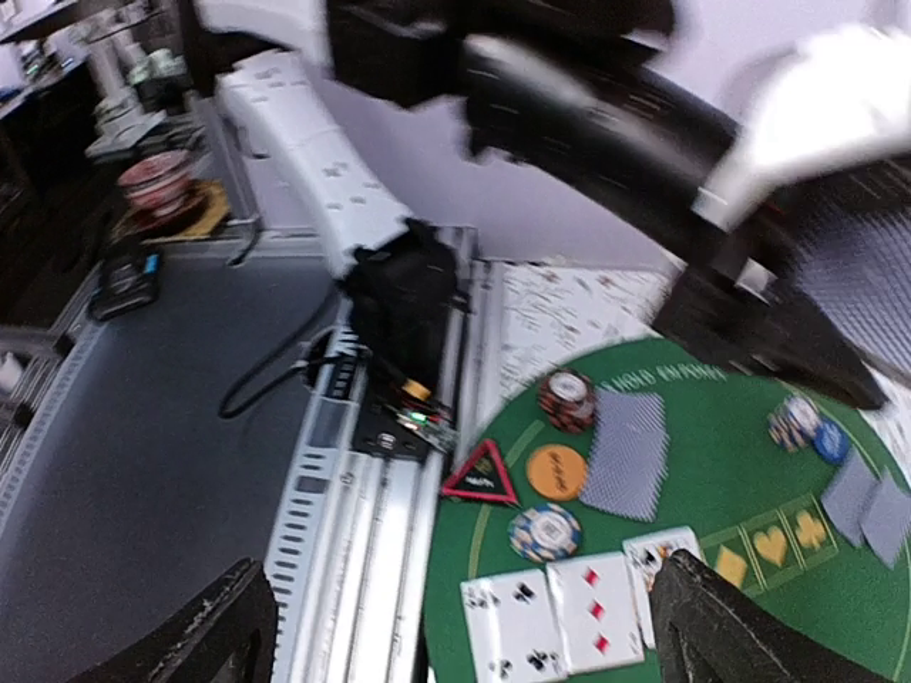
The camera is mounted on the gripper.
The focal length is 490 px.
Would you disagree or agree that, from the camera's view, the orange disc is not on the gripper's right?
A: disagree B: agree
A
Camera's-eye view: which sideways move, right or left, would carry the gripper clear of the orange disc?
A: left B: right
A
